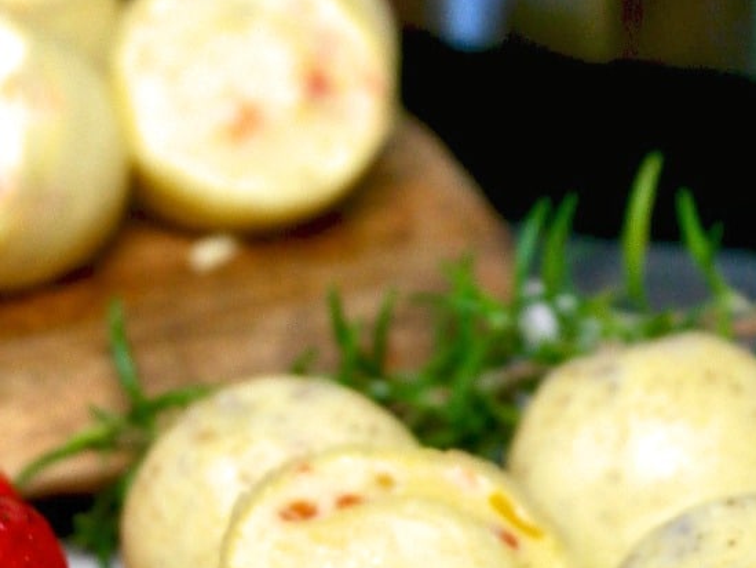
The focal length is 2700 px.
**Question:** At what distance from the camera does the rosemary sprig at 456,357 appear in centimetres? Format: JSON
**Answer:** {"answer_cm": 38.9}

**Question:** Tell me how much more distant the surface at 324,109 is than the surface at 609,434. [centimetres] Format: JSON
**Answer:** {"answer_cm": 10.6}

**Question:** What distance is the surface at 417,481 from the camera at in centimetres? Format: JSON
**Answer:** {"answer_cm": 31.5}

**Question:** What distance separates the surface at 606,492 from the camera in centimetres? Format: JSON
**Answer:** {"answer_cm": 34.0}

